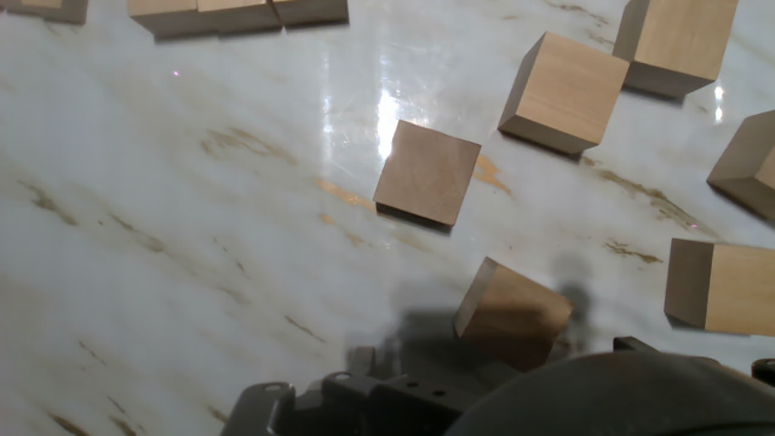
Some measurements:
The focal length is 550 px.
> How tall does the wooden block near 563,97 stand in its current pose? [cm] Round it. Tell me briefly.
Its top is 6 centimeters up.
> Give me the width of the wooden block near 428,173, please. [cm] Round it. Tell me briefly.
My estimate is 6 centimeters.
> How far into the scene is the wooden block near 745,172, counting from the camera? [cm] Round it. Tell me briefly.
Looks like 38 centimeters.
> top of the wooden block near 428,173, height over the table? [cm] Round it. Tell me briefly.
It reaches 6 centimeters.
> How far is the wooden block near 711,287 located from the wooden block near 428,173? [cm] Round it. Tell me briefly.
Close to 21 centimeters.
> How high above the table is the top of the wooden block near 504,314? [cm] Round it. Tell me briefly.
Its top is 6 centimeters up.
